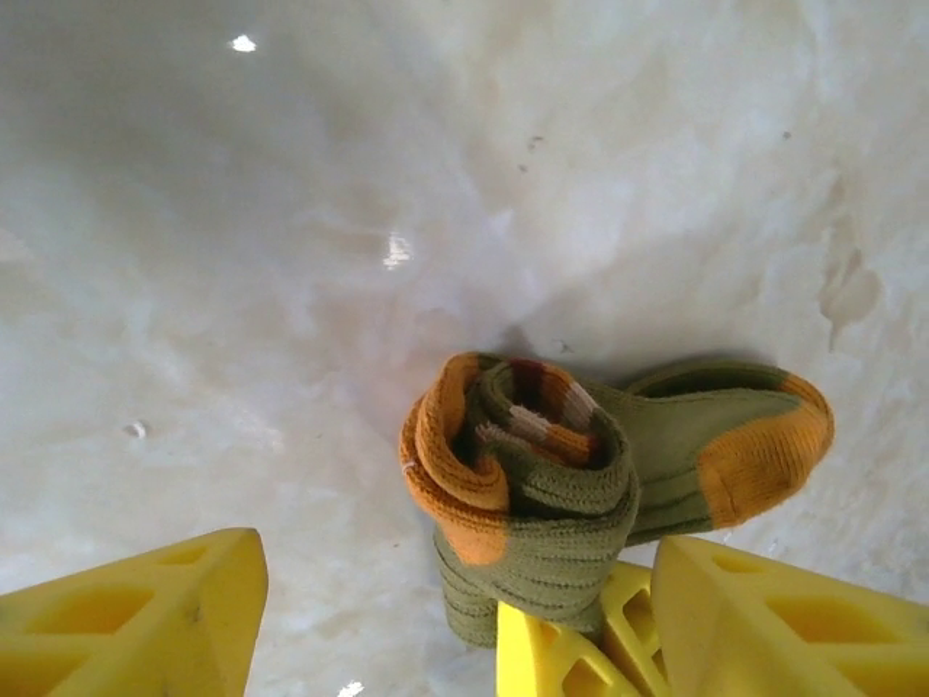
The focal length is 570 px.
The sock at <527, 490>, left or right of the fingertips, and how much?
right by 0.014m
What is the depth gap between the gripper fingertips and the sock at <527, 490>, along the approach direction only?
0.022m
